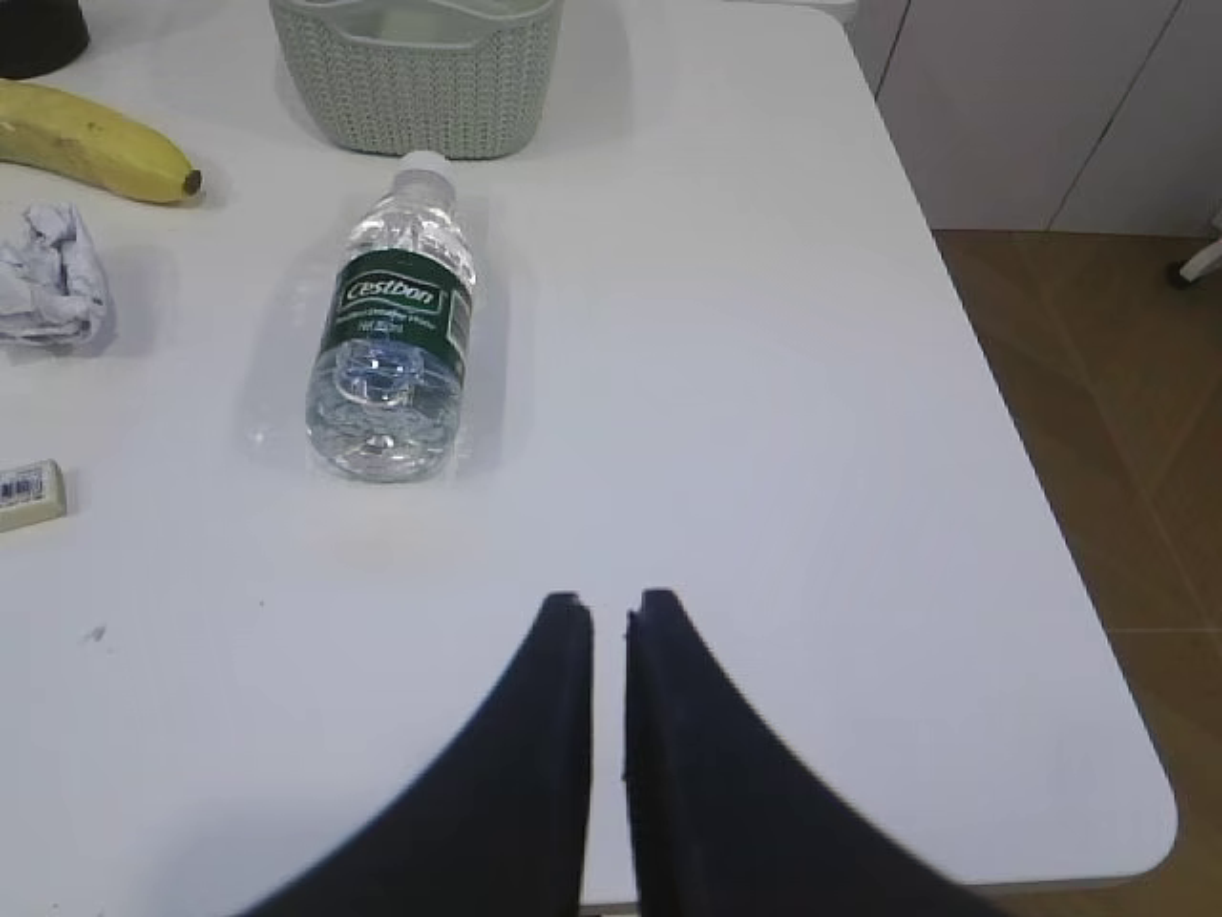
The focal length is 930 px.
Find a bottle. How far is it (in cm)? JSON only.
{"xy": [392, 342], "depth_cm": 36.8}
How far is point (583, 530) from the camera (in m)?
0.391
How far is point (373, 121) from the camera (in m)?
0.510
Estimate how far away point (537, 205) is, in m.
0.522
